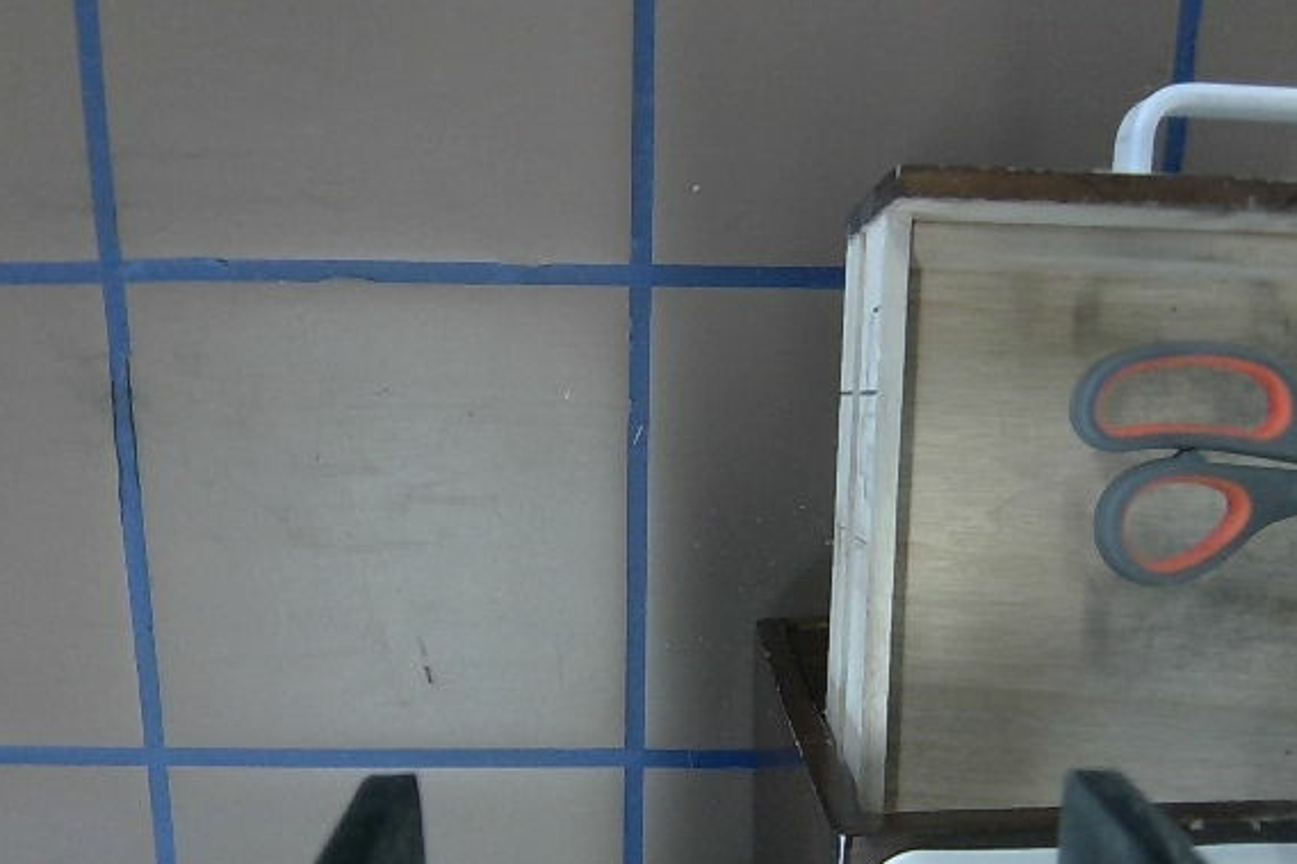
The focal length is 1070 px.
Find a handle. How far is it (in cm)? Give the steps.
Location: (1293, 434)
Edge pixels: (1221, 450), (1230, 348)
Apparent span = √((1230 - 1221)² + (450 - 348)²) = 102 px
True span ≈ 3.7 cm
Distance = focal length × true span / apparent span = 1070 × 3.7 / 102 = 38.8 cm
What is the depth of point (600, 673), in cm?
52.4
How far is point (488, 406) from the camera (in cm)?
49.6
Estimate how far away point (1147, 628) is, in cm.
39.3
